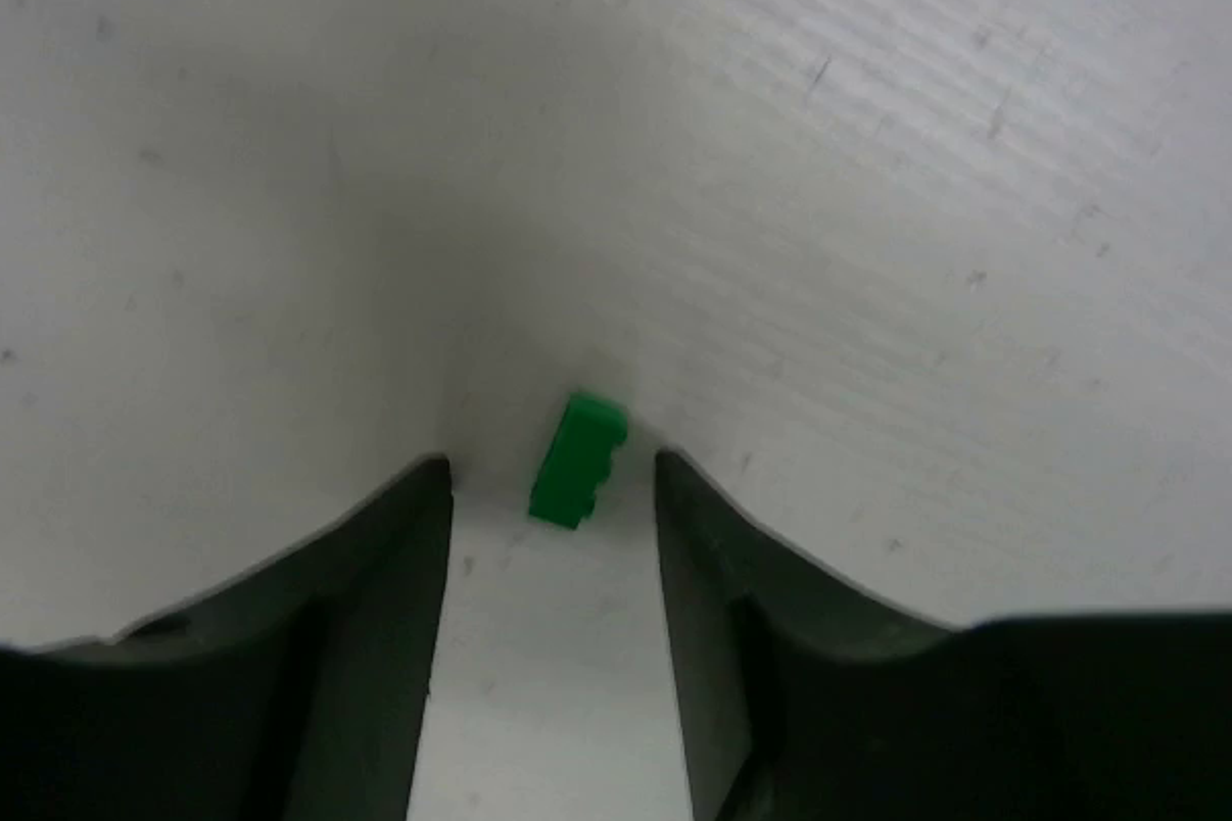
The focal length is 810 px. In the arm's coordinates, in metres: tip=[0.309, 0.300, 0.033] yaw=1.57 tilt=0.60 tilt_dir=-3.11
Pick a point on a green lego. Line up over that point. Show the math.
Green lego: pixel (593, 425)
Where the gripper would land: (554, 469)
Gap right in the image ~ 0.007 m
Gap up in the image ~ 0.010 m
Image right, in the arm's axes = (cos(yaw), sin(yaw)) = (cos(1.57), sin(1.57)) = (0.001, 1.000)
Image up, in the arm's axes = (-sin(yaw), cos(yaw)) = (-1.000, 0.001)
Move = gap right * image right + gap up * image up = 0.007 * (0.001, 1.000) + 0.010 * (-1.000, 0.001) = (-0.010, 0.007) m
Target = tip + move = (0.309, 0.300) + (-0.010, 0.007) = (0.299, 0.307) m
Distance to move = sqrt((-0.010)**2 + 0.007**2) = 0.012 m
Lined up already (within 0.02 m)? 0.012 < 0.02, so yes
